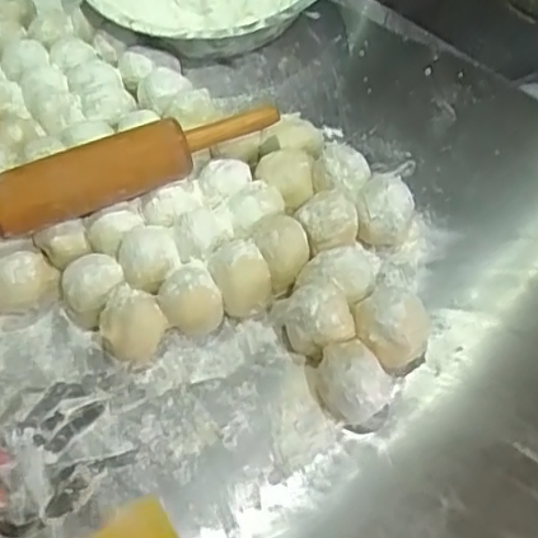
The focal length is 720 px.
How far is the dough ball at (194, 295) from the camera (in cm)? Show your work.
Edges: (173, 271), (210, 332)
True size: about 5.8 cm
Size in the image = sqrt((210 - 173)^2 + (332 - 271)^2) = 71 px
Depth = focal length * true size / size in the image = 720 * 5.8 / 71 = 58.8 cm
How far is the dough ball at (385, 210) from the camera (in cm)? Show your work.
Edges: (385, 173), (385, 246)
True size: about 6.3 cm
Size in the image = 246 - 173 = 73 px
Depth = focal length * true size / size in the image = 720 * 6.3 / 73 = 62.1 cm
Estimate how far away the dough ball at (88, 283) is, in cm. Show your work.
Edges: (61, 280), (123, 280)
True size: about 5.2 cm
Size in the image = 123 - 61 = 62 px
Depth = focal length * true size / size in the image = 720 * 5.2 / 62 = 60.4 cm
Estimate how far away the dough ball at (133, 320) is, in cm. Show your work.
Edges: (150, 294), (118, 359)
True size: about 5.8 cm
Size in the image = sqrt((150 - 118)^2 + (359 - 294)^2) = 72 px
Depth = focal length * true size / size in the image = 720 * 5.8 / 72 = 58.0 cm
